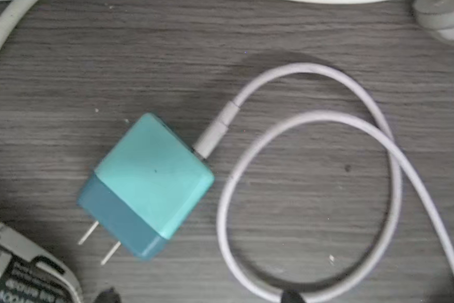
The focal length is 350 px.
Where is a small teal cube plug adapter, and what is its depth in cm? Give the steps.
Position in the image: (150, 181)
Opposite edges: (108, 231), (185, 143)
Span in pixels = sqrt((185 - 108)^2 + (231 - 143)^2) = 117 px
Real span: about 4.5 cm
Distance = focal length * real span / span in pixels = 350 * 4.5 / 117 = 13.5 cm
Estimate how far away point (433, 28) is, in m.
0.154
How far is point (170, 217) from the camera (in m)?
0.138
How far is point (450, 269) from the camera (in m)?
0.174
